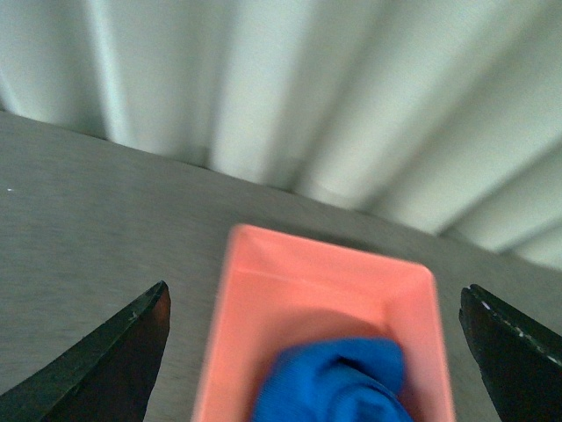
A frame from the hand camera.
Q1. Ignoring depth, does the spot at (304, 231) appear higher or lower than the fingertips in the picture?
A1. higher

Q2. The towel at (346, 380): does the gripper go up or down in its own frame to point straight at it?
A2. down

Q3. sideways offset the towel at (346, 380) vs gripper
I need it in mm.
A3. 57 millimetres to the right

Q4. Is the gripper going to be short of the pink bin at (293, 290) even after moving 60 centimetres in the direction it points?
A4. no

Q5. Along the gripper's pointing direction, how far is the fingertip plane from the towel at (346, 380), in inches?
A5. 5.6 inches

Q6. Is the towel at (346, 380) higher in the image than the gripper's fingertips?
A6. no

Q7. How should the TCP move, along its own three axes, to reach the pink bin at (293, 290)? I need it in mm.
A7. 8 millimetres to the right; 254 millimetres down; 282 millimetres forward

